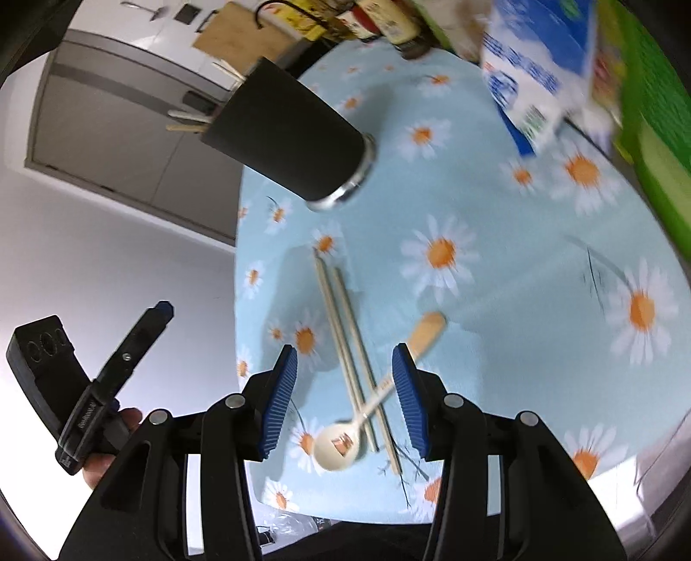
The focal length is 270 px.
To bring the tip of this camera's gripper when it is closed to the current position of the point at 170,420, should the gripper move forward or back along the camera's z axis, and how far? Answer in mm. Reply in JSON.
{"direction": "back", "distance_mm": 65}

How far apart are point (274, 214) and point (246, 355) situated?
21.3 centimetres

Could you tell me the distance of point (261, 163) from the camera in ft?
0.768

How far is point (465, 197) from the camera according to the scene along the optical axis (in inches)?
7.27

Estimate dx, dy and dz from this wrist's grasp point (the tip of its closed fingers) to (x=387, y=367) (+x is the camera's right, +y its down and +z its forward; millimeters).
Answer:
(33, 26, 66)

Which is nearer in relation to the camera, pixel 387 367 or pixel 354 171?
pixel 387 367

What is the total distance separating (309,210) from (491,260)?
0.759ft

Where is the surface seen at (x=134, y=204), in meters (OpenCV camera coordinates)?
(-1.293, -0.512, 1.217)

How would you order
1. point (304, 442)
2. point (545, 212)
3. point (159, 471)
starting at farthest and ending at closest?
point (304, 442) > point (545, 212) > point (159, 471)

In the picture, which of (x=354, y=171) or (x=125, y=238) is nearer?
(x=354, y=171)

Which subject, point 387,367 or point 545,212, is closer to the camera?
point 545,212

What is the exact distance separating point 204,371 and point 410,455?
140.1cm

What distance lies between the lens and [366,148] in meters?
0.268

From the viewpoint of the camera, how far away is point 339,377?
0.224 m

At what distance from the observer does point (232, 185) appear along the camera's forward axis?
137.9 centimetres

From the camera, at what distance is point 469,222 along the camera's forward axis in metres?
0.179

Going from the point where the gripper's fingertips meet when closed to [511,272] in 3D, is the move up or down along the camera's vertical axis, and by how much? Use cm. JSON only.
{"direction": "up", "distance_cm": 4.6}

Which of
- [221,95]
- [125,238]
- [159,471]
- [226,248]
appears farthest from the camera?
[226,248]

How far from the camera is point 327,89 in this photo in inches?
16.61

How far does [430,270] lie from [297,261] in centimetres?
17.0

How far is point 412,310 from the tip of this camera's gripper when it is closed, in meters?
0.085

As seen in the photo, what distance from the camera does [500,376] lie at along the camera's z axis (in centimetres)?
13.8

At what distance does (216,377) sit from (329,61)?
1.499 metres

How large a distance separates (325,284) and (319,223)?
3.20 inches

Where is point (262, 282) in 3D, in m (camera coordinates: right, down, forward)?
(-0.110, -0.006, 0.354)

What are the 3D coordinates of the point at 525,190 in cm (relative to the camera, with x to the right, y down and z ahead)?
(13.4, -7.0, 15.0)

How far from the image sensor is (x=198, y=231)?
5.180ft
